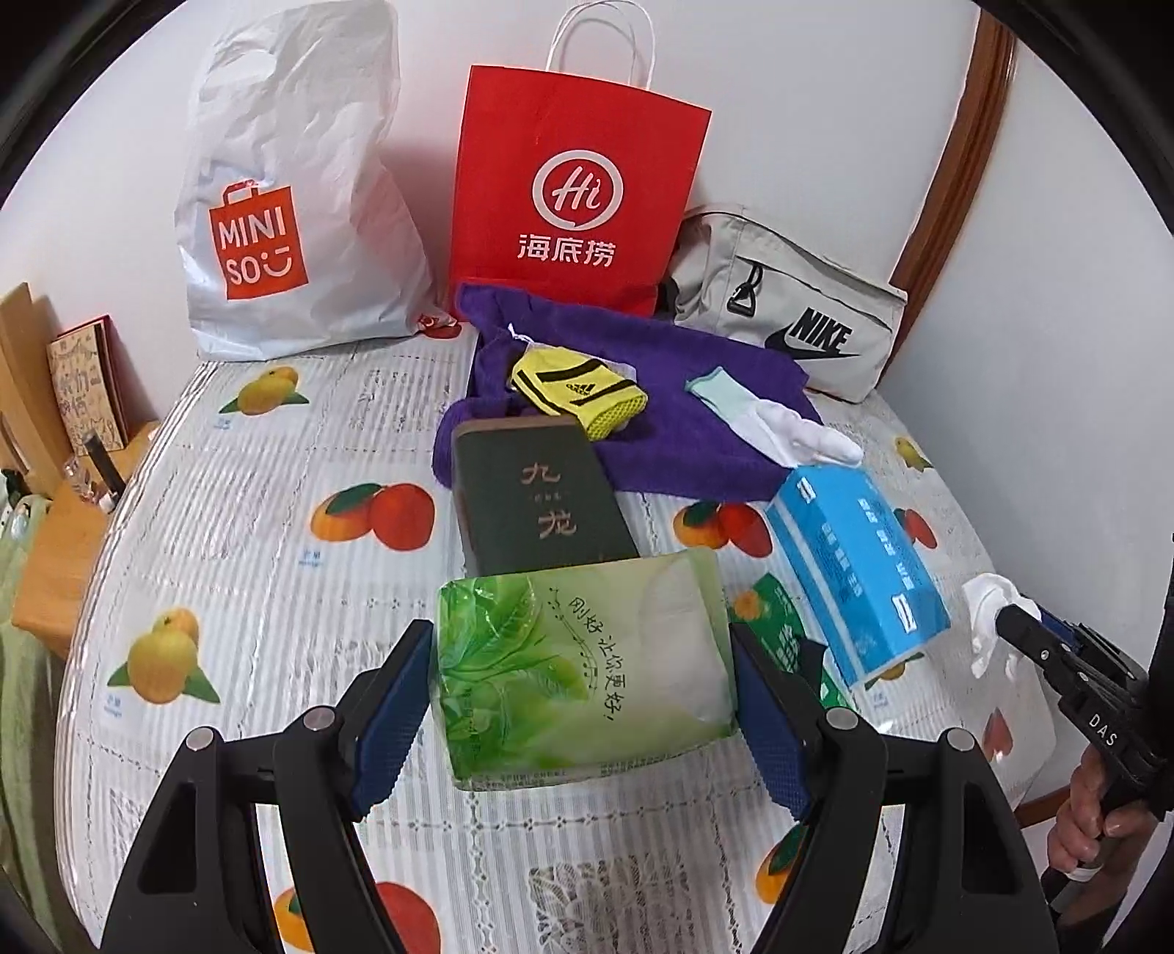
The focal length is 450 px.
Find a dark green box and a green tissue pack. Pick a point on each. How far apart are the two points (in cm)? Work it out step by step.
Dark green box: at (538, 503), depth ≈ 22.1 cm
Green tissue pack: at (580, 660), depth ≈ 10.2 cm
Difference across the image ≈ 4.3 cm
Depth difference = 22.1 − 10.2 = 11.9 cm
Total distance = √(difference across the image² + depth difference²) = √(4.3² + 11.9²) = 12.7 cm
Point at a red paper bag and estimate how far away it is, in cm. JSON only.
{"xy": [580, 183], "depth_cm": 34.0}
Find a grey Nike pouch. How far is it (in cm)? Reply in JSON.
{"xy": [792, 308], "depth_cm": 43.8}
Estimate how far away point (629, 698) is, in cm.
9.8
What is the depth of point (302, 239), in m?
0.25
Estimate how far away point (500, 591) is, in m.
0.11
